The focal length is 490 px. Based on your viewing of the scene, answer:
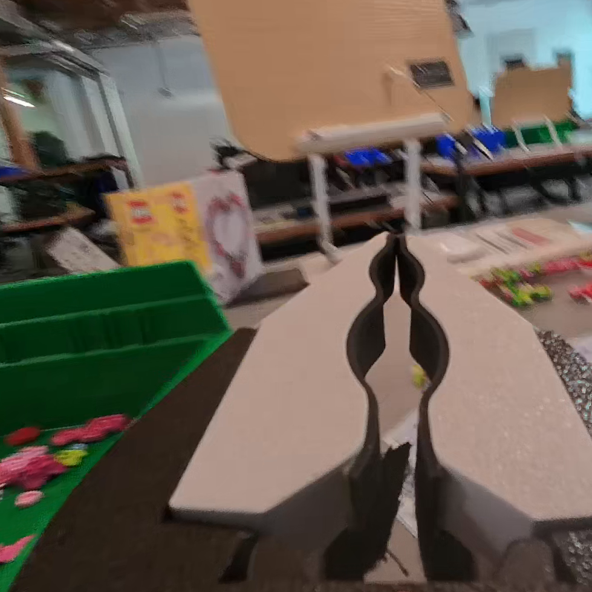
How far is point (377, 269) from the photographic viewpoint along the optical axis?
0.114 m

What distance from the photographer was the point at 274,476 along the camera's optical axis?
2.79 inches

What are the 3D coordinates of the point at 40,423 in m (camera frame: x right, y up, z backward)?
(-0.162, -0.086, -0.373)

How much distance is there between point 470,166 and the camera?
5.784ft

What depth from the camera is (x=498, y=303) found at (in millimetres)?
97

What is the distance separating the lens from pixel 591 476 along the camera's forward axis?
6.2 cm

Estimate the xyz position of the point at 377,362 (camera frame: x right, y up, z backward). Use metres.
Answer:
(0.065, -0.049, -0.353)

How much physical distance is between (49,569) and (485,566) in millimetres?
59

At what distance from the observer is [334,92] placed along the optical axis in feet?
1.869

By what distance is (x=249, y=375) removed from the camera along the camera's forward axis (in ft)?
0.291

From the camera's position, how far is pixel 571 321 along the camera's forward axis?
13.37 inches

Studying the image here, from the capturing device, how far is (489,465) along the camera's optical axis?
0.216 ft

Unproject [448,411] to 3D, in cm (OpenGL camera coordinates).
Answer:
(2.5, -1.9, -7.5)
